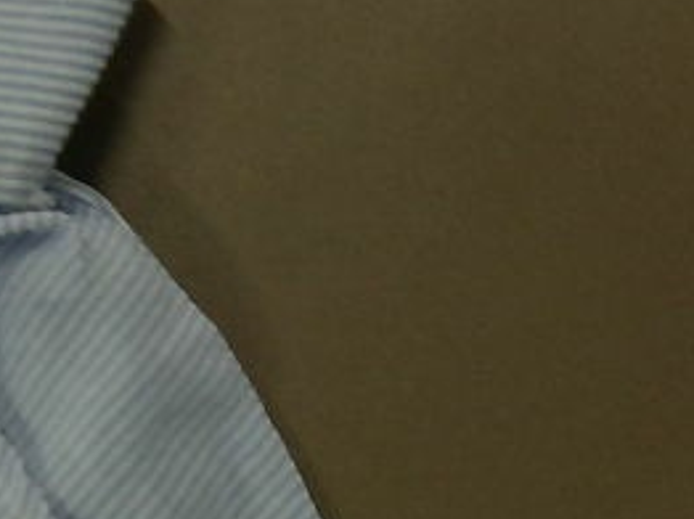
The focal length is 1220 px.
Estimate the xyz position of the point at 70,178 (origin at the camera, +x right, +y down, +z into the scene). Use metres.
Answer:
(-0.049, -0.014, 0.215)

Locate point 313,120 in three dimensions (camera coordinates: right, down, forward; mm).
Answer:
(-6, -25, 220)

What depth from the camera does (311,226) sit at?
218 mm

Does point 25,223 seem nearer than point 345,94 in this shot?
Yes

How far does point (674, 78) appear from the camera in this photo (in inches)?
8.79

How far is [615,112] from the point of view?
0.222 m

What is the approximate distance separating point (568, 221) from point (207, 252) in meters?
0.063

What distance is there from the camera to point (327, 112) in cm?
22.0

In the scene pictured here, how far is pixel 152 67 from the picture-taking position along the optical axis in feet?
0.722

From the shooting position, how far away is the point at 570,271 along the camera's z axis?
0.219 m

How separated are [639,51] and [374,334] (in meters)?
0.068

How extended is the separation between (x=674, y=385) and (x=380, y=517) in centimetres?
5.6

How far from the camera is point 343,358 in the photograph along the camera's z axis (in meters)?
0.215

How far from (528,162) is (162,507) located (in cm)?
8.7

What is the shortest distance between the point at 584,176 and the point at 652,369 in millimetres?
36

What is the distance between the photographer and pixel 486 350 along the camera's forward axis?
21.6 cm

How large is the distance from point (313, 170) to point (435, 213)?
2.3 cm

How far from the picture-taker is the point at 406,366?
216mm

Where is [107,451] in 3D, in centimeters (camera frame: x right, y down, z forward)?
(-3.9, 3.2, 19.7)
